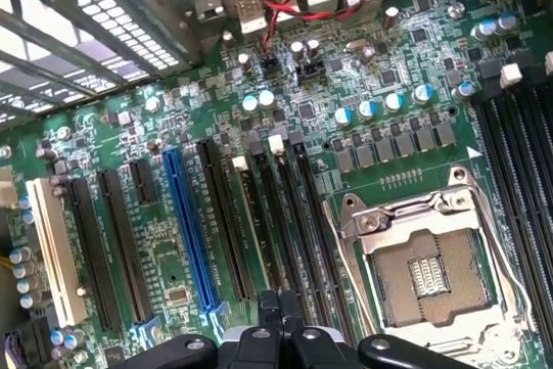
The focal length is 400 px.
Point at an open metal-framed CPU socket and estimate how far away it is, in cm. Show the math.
Pixel: (427, 271)
Endpoints: (357, 297), (507, 259)
Size in pixels = sqrt((507 - 357)^2 + (297 - 259)^2) = 155 px
Physical size ≈ 7.8 cm
Depth = focal length * physical size / size in pixels = 400 * 7.8 / 155 = 20.1 cm
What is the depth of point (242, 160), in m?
0.20
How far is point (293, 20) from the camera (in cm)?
21.1
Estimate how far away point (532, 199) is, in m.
0.20
